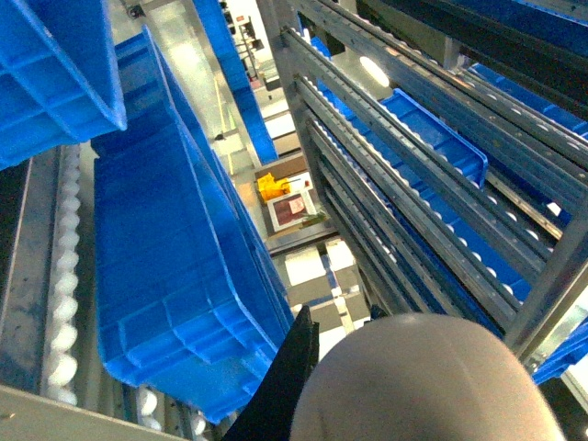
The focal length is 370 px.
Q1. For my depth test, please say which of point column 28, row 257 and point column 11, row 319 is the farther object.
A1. point column 28, row 257

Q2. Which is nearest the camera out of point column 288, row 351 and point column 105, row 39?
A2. point column 288, row 351

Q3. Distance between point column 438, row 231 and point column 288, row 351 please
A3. 0.641 m

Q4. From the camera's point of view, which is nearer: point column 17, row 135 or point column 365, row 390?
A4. point column 365, row 390

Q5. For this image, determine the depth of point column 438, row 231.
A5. 0.685 m

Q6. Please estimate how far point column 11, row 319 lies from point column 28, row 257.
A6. 0.080 m

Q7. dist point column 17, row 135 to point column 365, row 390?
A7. 0.262 m

